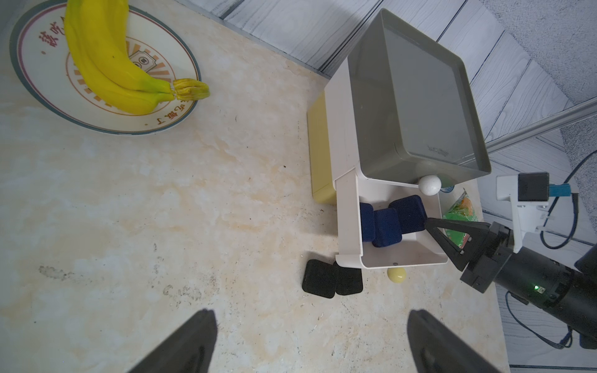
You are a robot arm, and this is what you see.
In the approach direction, what's the distance between the fingertips and the plate located at (190, 64), in inches? Digits only.
Answer:
13.1
How much do I need to move up or down, in my own frame, to center the gripper on the plate located at (190, 64), in inches? Digits only. Use signs: + is down.
Answer:
-4.5
Is the plate located at (190, 64) left or right of the gripper, and by how much, in inches? Digits only. Positive means right.
Answer:
-7.3
